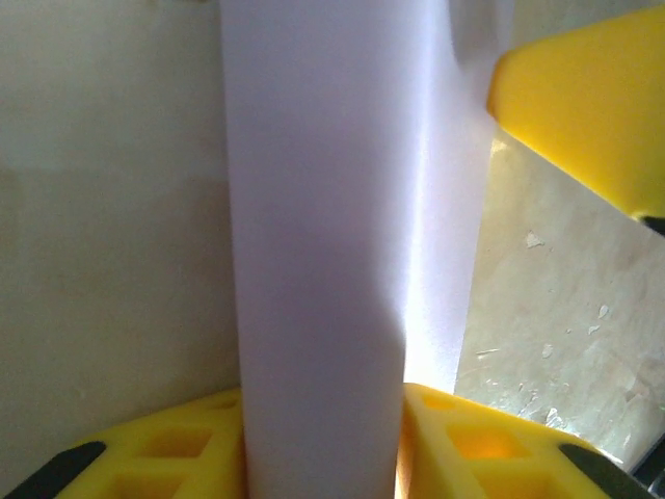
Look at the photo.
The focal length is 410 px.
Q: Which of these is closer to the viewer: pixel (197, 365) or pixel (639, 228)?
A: Pixel (197, 365)
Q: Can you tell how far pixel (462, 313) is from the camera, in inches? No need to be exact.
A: 5 in
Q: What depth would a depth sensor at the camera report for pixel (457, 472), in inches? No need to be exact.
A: 2 in
